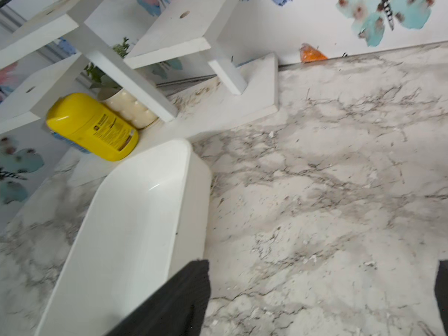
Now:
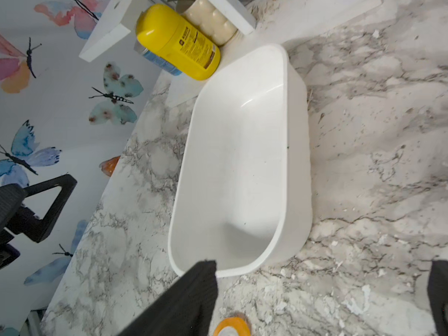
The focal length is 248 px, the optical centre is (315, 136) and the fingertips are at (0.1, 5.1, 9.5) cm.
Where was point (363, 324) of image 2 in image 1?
out of view
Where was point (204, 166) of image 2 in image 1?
[96, 253]
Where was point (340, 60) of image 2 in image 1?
[243, 152]
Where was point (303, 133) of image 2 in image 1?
[200, 217]
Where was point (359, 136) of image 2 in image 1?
[248, 219]
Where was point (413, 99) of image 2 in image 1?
[290, 188]
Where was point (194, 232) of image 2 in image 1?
[69, 329]
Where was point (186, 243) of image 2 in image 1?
out of view
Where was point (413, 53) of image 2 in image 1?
[293, 152]
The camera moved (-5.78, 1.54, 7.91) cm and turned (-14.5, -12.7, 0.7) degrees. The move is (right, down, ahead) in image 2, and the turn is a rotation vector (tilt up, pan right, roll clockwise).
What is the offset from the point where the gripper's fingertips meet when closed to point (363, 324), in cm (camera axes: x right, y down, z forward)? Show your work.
In image 1: out of view, so can't triangulate
Depth ≈ 20.1 cm
Right of the camera ≈ 3.9 cm
Down from the camera ≈ 14.2 cm
Offset = (right, down, depth) - fingertips = (3.9, 14.2, 20.1) - (0.1, 5.1, 9.5) = (3.8, 9.1, 10.6) cm
Is that point where the fingertips would close? no
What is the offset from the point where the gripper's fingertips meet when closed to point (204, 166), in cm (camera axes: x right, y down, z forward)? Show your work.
In image 1: (96, 253)
Lens distortion: small, but non-square pixels can throw off triangulation
Depth ≈ 31.6 cm
Right of the camera ≈ -14.2 cm
Down from the camera ≈ 3.6 cm
Offset = (right, down, depth) - fingertips = (-14.2, 3.6, 31.6) - (0.1, 5.1, 9.5) = (-14.3, -1.5, 22.1) cm
Is that point where the fingertips would close? no
